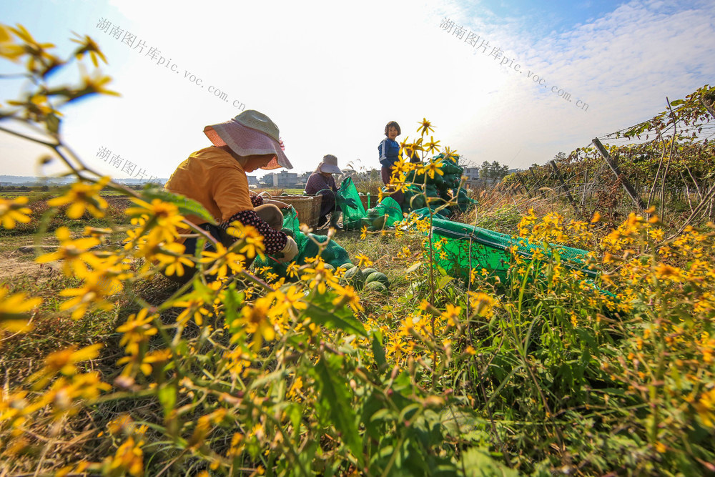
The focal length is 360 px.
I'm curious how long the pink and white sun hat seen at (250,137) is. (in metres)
Approximately 0.55m.
